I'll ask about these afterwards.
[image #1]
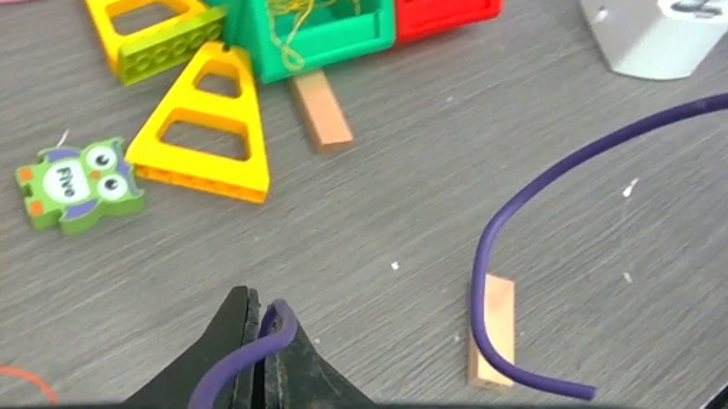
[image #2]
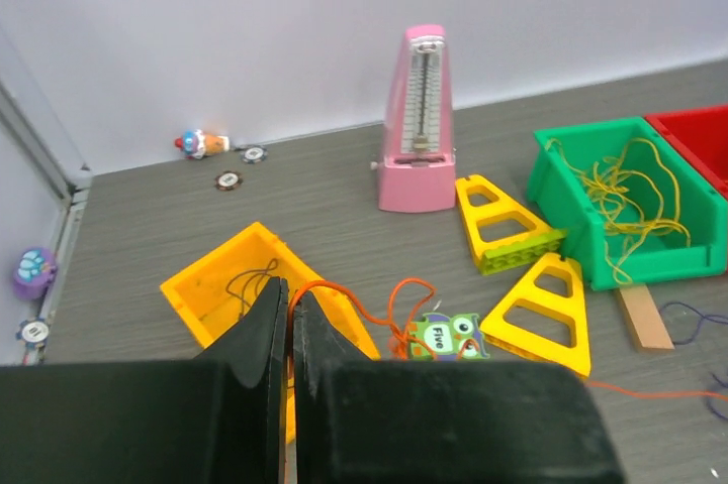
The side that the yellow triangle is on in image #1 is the left.
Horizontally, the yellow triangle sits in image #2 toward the right.
